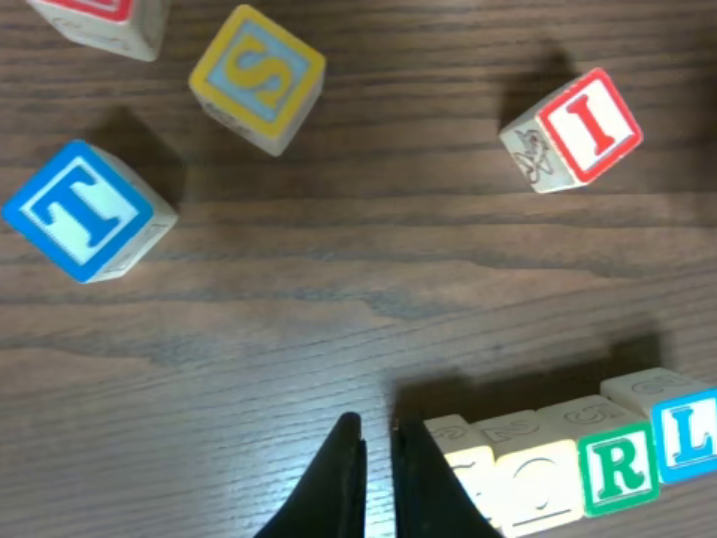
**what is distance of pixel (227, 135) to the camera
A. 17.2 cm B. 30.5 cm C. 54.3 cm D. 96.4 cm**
A

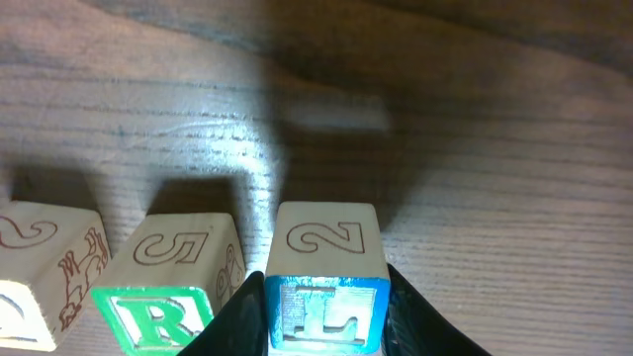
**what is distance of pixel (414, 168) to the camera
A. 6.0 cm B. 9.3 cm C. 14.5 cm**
B

